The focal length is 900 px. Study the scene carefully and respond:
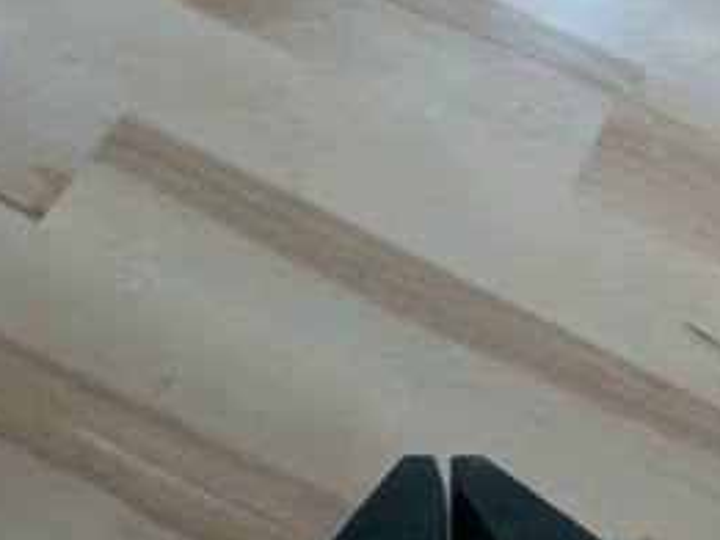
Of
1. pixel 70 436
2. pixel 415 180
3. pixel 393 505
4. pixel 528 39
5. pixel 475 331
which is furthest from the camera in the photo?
pixel 528 39

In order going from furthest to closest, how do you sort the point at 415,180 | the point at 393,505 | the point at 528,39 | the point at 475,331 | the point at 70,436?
1. the point at 528,39
2. the point at 415,180
3. the point at 475,331
4. the point at 70,436
5. the point at 393,505

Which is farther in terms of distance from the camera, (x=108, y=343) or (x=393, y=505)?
(x=108, y=343)

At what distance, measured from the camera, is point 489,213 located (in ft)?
0.879

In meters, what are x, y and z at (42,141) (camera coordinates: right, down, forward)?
(-0.091, -0.037, 0.264)

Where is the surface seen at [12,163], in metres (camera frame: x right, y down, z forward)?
(-0.099, -0.030, 0.260)

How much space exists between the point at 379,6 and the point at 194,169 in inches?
3.36

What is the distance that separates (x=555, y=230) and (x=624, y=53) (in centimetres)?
7.4

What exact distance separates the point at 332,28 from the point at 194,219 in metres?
0.081

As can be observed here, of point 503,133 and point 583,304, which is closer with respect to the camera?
point 583,304

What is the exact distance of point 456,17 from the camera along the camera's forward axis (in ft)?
0.987

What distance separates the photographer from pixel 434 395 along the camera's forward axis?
0.240m

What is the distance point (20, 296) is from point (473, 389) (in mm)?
124

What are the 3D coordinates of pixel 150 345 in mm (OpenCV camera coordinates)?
(-56, 20, 239)

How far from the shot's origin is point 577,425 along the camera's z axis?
24.1 cm

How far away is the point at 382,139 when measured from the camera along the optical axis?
0.276 metres

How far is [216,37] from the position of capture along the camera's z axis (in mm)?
287

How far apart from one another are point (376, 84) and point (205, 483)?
0.135m

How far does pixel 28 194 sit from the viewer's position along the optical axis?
25.6 cm

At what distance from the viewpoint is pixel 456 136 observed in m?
0.279

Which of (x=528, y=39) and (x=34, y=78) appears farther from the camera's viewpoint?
(x=528, y=39)

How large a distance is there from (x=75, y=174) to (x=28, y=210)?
0.017 meters

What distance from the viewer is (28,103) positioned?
26.9 centimetres
